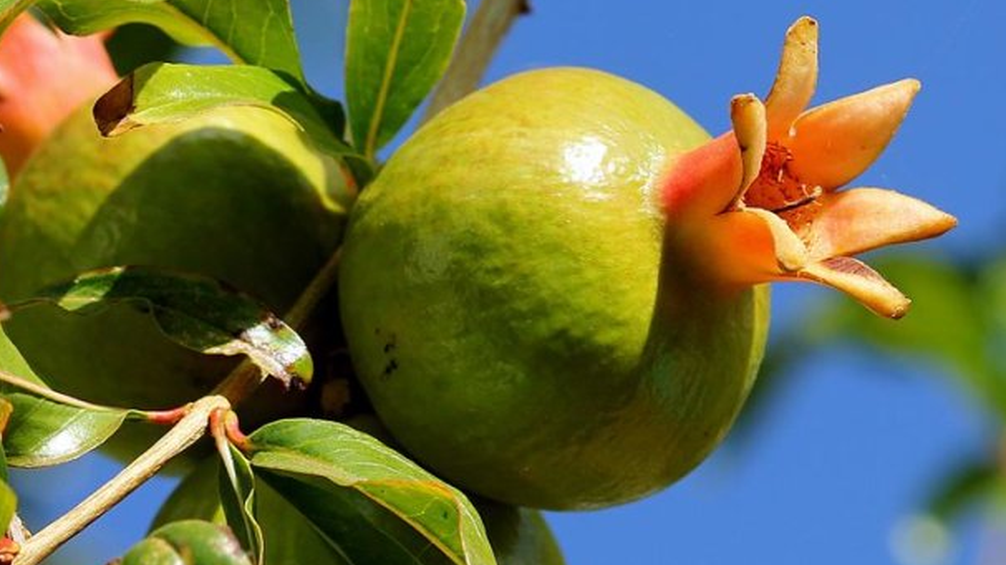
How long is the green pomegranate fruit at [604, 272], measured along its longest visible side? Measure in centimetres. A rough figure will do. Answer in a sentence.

I'd put the green pomegranate fruit at [604, 272] at 9cm.

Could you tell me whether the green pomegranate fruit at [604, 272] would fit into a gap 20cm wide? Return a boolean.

true

